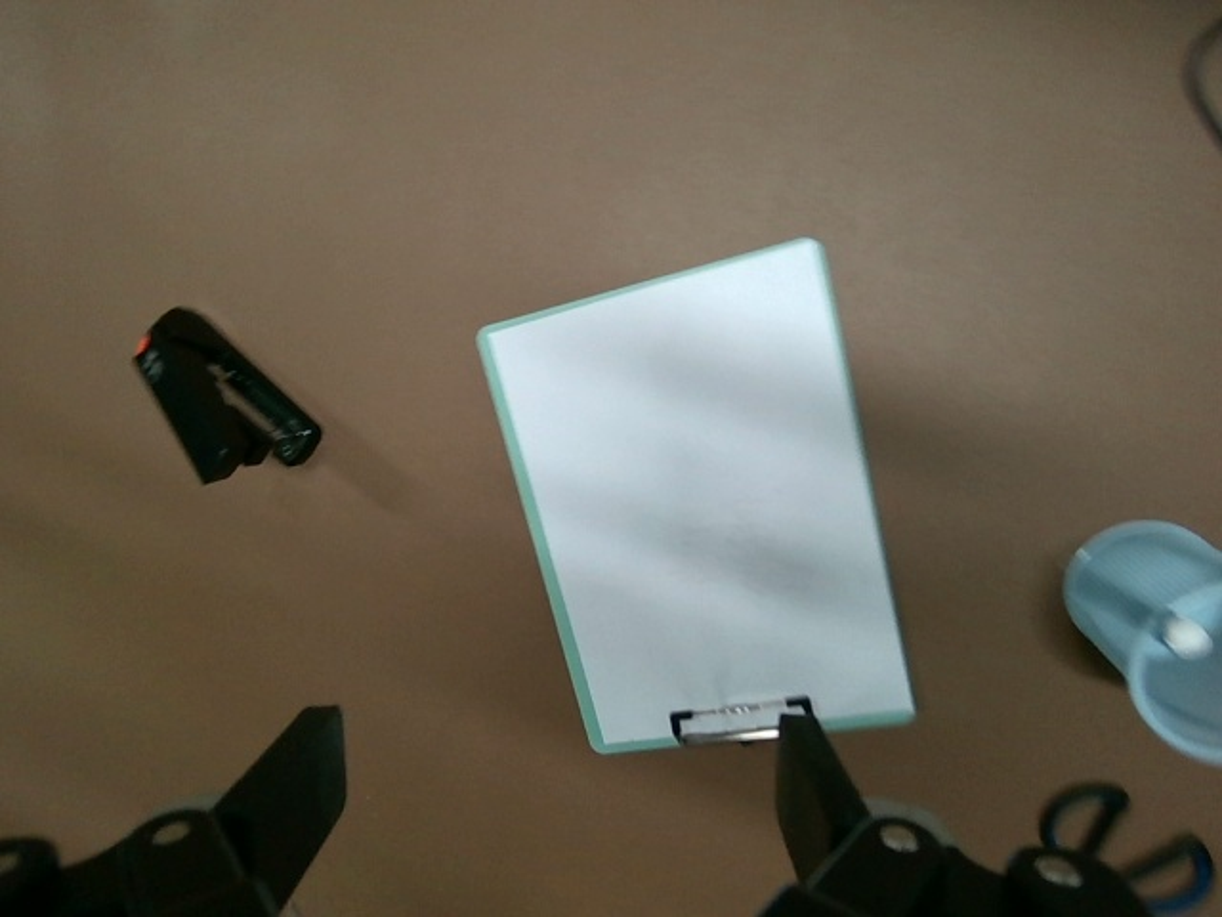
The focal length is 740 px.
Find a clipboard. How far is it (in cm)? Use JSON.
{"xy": [676, 415], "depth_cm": 46.7}
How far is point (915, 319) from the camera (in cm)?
42.5
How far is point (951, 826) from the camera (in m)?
0.480
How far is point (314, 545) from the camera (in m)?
0.551
